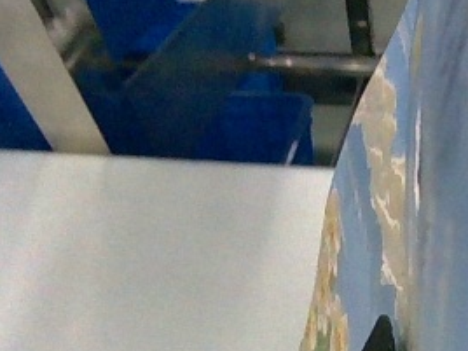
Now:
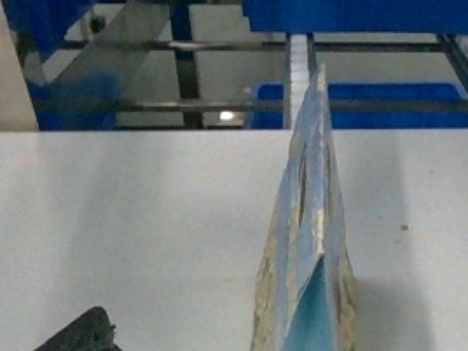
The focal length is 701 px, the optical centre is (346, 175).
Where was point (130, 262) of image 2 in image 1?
out of view
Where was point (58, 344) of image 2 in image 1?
on the gripper
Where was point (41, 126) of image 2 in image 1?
[108, 148]
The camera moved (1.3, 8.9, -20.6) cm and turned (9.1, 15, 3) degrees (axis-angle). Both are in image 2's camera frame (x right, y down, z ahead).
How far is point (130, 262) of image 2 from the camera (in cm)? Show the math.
Same point in image 1: out of view, so can't triangulate
Depth by eye ≈ 43.8 cm
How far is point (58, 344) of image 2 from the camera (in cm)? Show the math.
Same point in image 1: it moves with the camera, so can't triangulate
Depth by eye ≈ 8.8 cm
